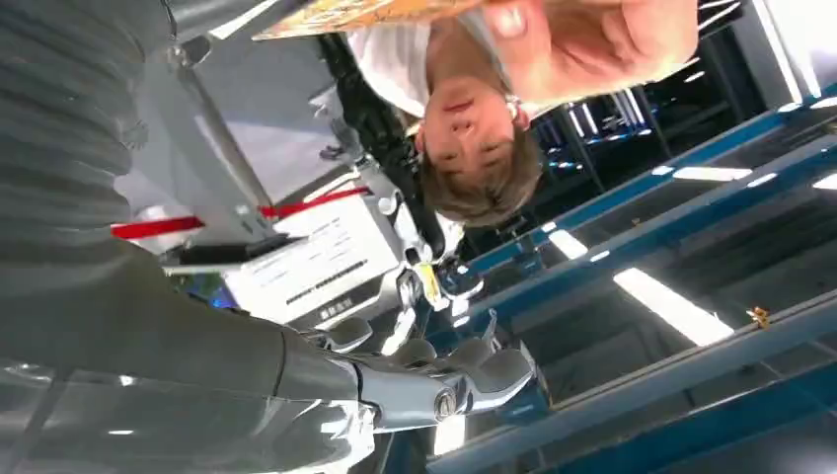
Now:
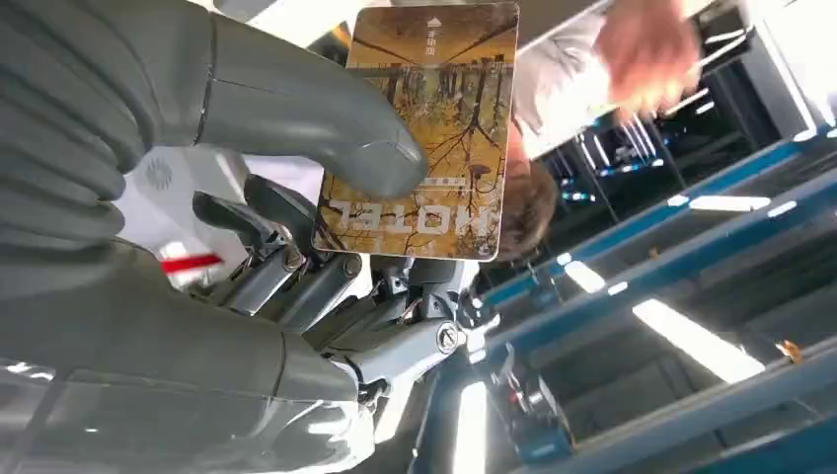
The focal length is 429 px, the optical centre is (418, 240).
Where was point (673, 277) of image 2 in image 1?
[654, 246]
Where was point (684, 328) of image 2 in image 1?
[661, 295]
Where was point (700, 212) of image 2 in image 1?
[683, 182]
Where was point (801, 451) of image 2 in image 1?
[761, 408]
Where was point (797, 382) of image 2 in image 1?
[763, 346]
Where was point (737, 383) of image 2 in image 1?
[708, 347]
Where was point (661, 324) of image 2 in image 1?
[640, 291]
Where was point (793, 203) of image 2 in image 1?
[773, 174]
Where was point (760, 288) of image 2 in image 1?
[736, 257]
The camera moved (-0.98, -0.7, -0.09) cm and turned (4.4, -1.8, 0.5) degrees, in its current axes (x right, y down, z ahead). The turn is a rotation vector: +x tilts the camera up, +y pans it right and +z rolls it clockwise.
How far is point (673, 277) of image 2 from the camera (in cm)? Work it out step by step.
Match in image 1: (654, 246)
Lens distortion: small
Corrected for the turn = (654, 246) rotated by (-4.4, 1.8, -0.5) degrees = (673, 277)
Disparity in x = 673 - 673 = 0 px, too small to triangulate
Depth by eye ≈ 384.8 cm
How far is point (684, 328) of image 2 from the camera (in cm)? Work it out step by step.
Match in image 1: (661, 295)
Lens distortion: small
Corrected for the turn = (661, 295) rotated by (-4.4, 1.8, -0.5) degrees = (683, 328)
Disparity in x = 683 - 684 = -1 px, too small to triangulate
Depth by eye ≈ 284.4 cm
